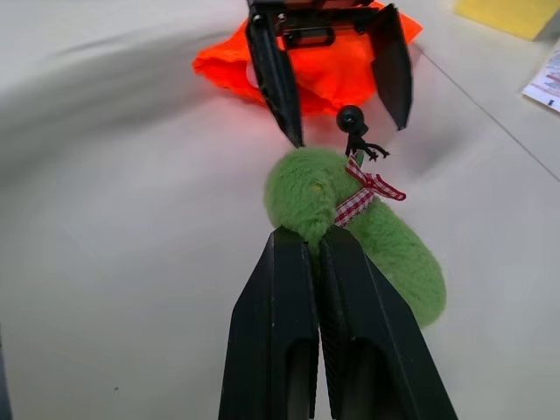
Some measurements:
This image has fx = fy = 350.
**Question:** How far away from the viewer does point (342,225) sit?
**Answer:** 10.1 centimeters

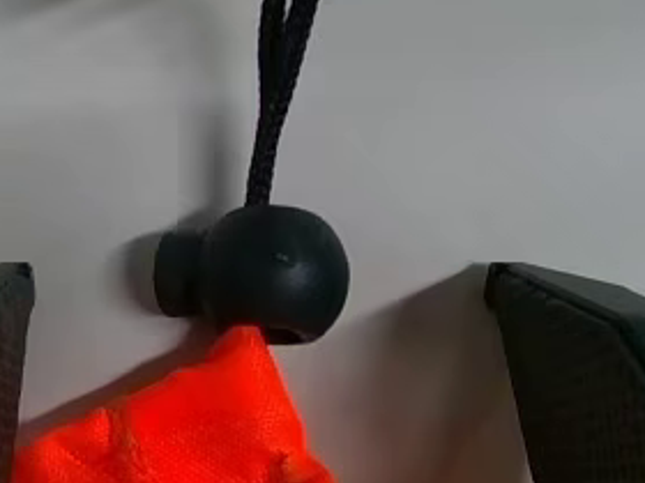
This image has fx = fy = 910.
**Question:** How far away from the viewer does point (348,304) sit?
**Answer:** 10.3 centimeters

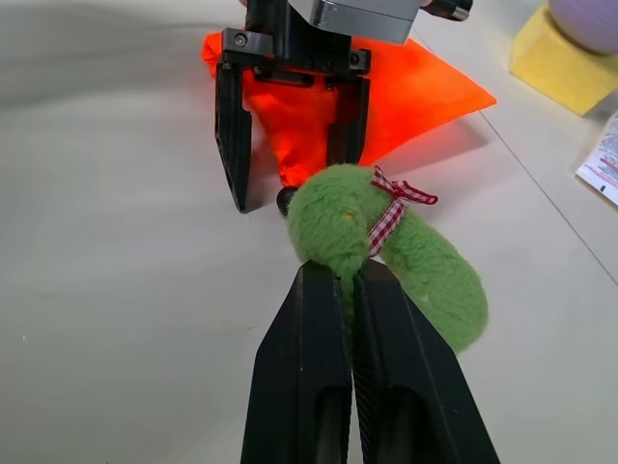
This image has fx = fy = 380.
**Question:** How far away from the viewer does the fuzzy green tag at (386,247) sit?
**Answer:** 10.7 centimeters

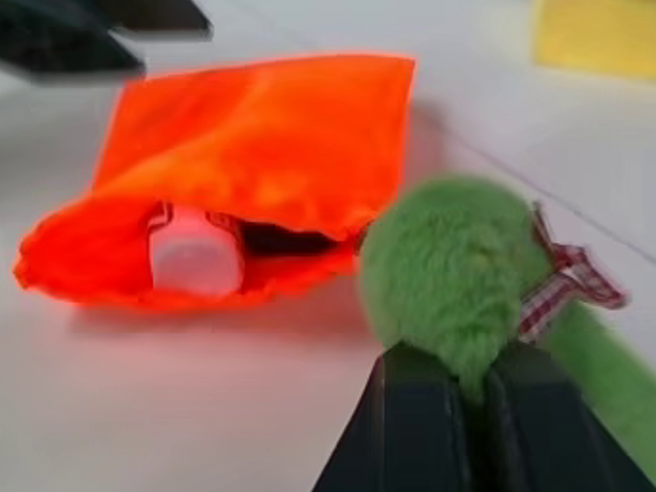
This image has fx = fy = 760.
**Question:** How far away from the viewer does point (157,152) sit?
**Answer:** 32.2 centimeters

